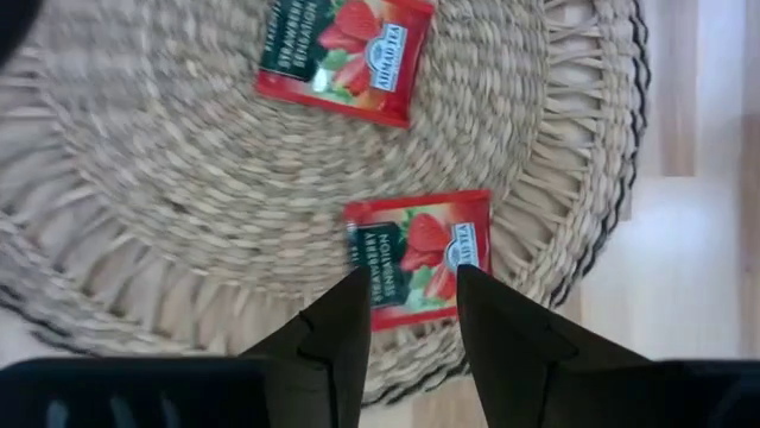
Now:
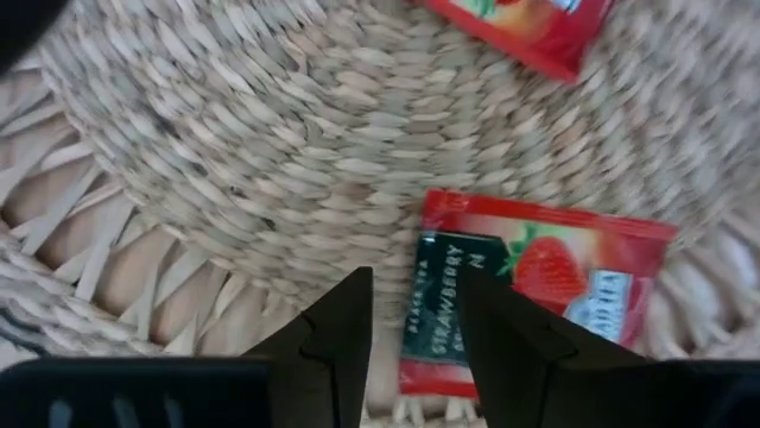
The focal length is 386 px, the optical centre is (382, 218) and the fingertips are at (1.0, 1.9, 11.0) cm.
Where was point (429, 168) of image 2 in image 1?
[342, 192]
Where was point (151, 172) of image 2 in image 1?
[177, 238]
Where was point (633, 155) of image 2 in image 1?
[455, 156]
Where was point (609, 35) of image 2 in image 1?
[420, 96]
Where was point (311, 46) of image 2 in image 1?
[257, 142]
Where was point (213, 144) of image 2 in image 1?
[211, 211]
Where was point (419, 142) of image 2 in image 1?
[332, 179]
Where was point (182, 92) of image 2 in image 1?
[186, 185]
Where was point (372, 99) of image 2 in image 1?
[299, 162]
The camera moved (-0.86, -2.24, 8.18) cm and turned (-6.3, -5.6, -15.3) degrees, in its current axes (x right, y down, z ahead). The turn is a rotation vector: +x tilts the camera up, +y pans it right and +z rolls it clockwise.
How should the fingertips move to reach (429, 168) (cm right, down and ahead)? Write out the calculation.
Same point in image 1: (342, 192)
Lens distortion: small
Without the rotation = (342, 192) rotated by (6.3, 5.6, 15.3) degrees = (393, 145)
Parallax in x = 393 - 429 = -36 px
Pixels from centre = 393 - 382 = 11 px
Depth = (focal length · move right - pixels from centre · move ahead) / parallax = (386 · (-0.86) - 11 · 8.18) / (-36) = (-331.96 - 89.98) / (-36) = -421.94 / (-36) = 11.7 cm
Right of the camera = (x - centre x) · depth / focal length = (429 - 382) · 11.7 / 386 = 1.4 cm
Down from the camera = (y - centre y) · depth / focal length = (168 - 218) · 11.7 / 386 = -1.5 cm
From the fingertips = (right, down, depth) - fingertips = (1.4, -1.5, 11.7) - (1.0, 1.9, 11.0) = (0.4, -3.4, 0.7) cm
Is that point where the fingertips would close? no
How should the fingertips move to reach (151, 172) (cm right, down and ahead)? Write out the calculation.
Same point in image 1: (177, 238)
Lens distortion: small
Without the rotation = (177, 238) rotated by (6.3, 5.6, 15.3) degrees = (229, 148)
Parallax in x = 229 - 151 = 78 px
Pixels from centre = 229 - 382 = -153 px
Depth = (focal length · move right - pixels from centre · move ahead) / parallax = (386 · (-0.86) - (-153) · 8.18) / 78 = (-331.96 - (-1251.54)) / 78 = 919.58 / 78 = 11.8 cm
Right of the camera = (x - centre x) · depth / focal length = (151 - 382) · 11.8 / 386 = -7.1 cm
Down from the camera = (y - centre y) · depth / focal length = (172 - 218) · 11.8 / 386 = -1.4 cm
From the fingertips = (right, down, depth) - fingertips = (-7.1, -1.4, 11.8) - (1.0, 1.9, 11.0) = (-8.1, -3.3, 0.8) cm
Is that point where the fingertips would close? no
